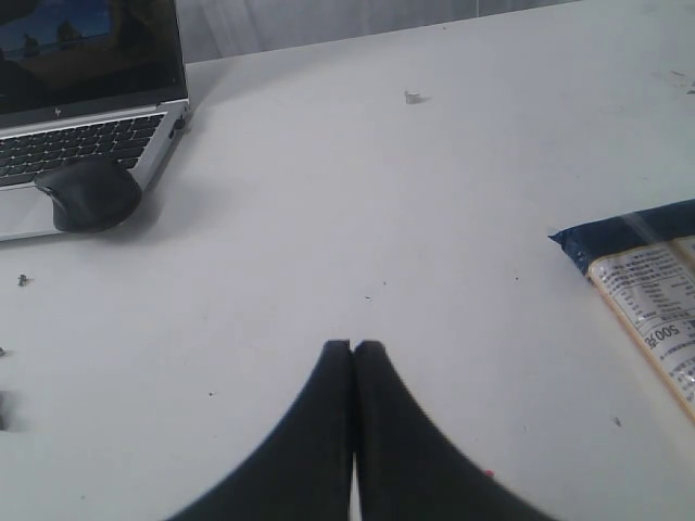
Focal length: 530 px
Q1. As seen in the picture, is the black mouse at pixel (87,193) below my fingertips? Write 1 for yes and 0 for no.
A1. 0

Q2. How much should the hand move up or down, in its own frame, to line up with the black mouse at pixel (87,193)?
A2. down by 1.5 inches

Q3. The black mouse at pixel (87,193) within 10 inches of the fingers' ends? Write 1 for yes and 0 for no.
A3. 0

